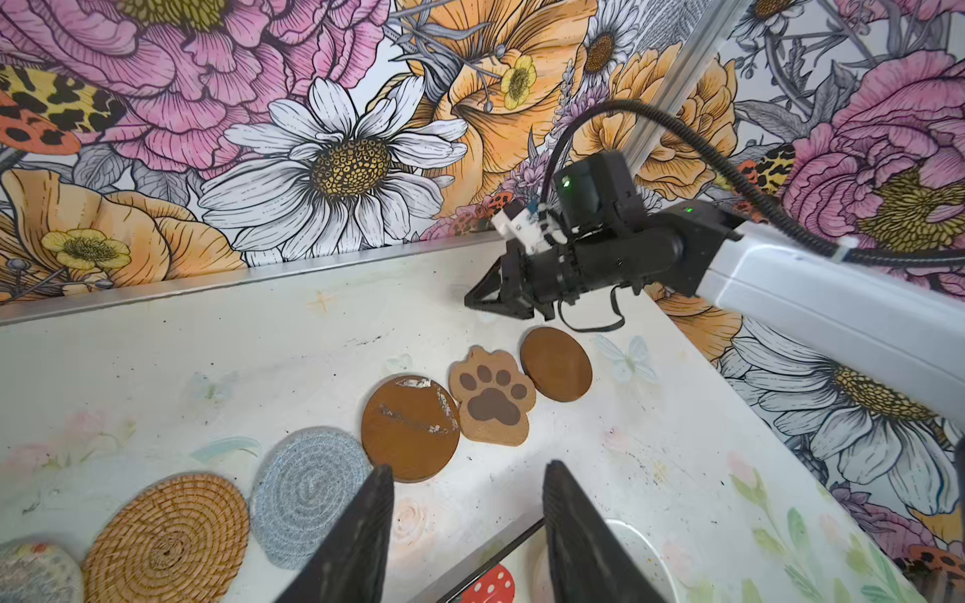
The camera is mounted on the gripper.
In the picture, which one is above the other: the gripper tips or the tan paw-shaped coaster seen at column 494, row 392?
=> the tan paw-shaped coaster seen at column 494, row 392
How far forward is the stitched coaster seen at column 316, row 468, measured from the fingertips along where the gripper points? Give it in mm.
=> approximately 163 mm
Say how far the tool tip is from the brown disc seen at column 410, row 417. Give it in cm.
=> approximately 30.7 cm
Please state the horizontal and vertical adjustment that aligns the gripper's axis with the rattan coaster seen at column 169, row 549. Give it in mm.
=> left by 237 mm; down by 205 mm
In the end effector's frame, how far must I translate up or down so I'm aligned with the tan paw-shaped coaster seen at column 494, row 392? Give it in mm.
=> down by 218 mm
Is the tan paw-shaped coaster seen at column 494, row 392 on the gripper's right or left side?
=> right
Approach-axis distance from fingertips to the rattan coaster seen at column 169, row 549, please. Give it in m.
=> approximately 0.096 m
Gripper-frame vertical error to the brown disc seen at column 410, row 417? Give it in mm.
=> down by 204 mm
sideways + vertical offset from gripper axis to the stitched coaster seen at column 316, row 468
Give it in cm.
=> left by 14.7 cm; down by 20.5 cm
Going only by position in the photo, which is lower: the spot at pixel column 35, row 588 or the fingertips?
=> the spot at pixel column 35, row 588
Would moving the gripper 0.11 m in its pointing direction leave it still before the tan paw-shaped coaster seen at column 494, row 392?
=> yep
